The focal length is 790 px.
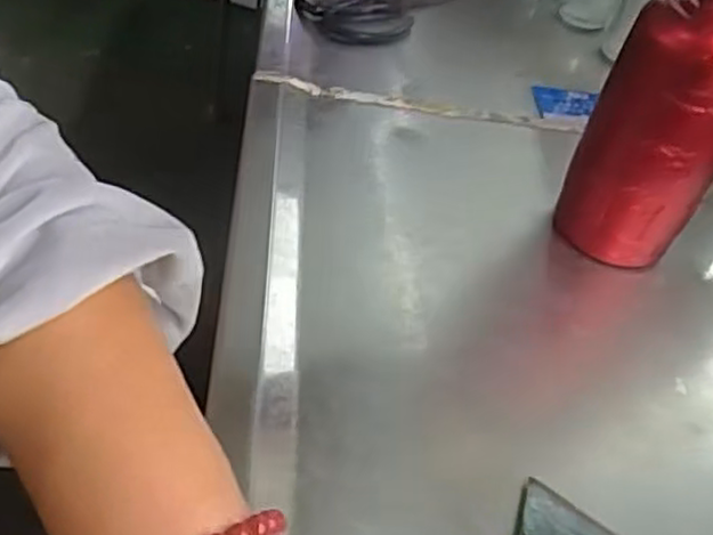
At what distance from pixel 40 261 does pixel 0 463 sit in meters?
0.081

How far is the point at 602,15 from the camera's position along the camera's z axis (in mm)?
794

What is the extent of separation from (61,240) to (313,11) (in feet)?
1.689

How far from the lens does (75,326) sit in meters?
0.253

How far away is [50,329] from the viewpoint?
0.250 m

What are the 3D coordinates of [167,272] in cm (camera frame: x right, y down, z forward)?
(-7.1, 0.1, 29.0)

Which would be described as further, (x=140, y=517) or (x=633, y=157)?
(x=633, y=157)

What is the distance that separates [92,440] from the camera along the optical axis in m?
0.238

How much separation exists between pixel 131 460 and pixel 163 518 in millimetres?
20

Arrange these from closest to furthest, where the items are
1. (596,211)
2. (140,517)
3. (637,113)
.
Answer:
1. (140,517)
2. (637,113)
3. (596,211)

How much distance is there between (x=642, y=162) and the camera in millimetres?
490

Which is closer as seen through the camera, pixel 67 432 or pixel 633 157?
pixel 67 432

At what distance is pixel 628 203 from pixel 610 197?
11 millimetres

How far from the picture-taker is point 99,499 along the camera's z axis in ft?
0.756

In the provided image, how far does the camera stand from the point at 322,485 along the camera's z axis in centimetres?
37.5

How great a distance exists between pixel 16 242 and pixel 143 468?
0.277 ft

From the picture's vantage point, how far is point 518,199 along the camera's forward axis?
574mm

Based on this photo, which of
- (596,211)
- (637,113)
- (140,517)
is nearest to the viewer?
(140,517)

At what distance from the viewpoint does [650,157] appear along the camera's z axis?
19.07 inches

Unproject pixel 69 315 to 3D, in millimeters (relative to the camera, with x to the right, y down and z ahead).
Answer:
(-95, 15, 254)

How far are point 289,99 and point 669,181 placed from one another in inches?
10.77

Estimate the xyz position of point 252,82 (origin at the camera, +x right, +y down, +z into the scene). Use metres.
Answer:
(-0.081, -0.144, 0.600)

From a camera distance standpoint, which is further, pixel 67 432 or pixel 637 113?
pixel 637 113
